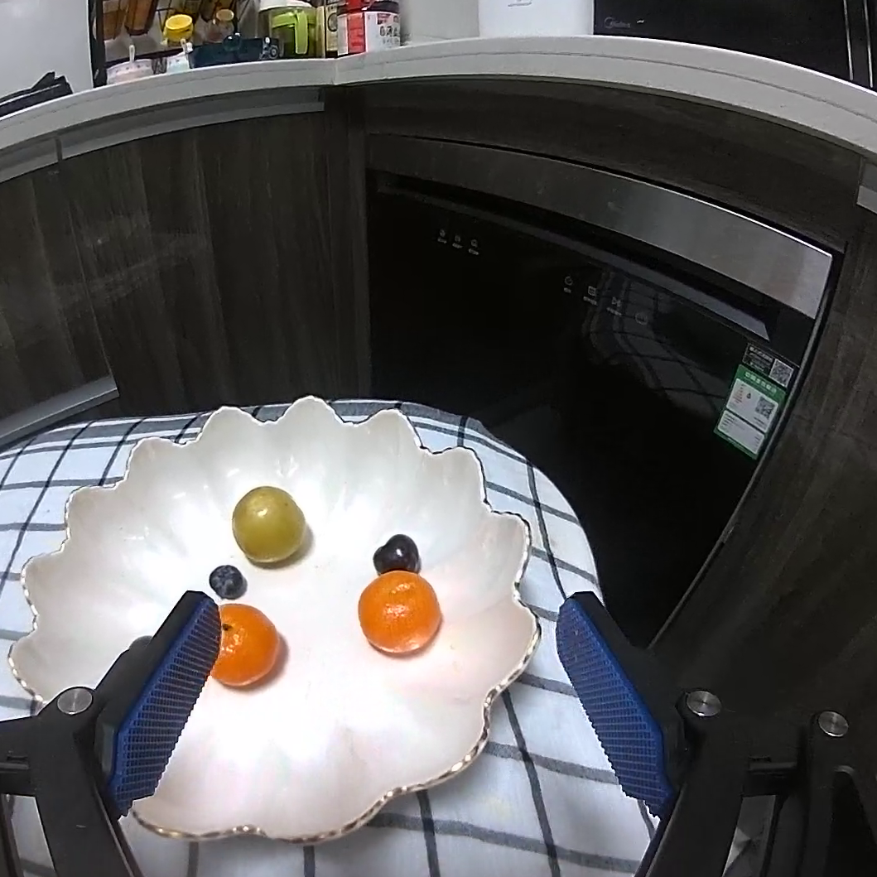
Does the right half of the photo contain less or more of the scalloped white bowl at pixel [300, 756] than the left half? Less
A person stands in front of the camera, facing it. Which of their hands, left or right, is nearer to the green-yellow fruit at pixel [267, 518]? Right
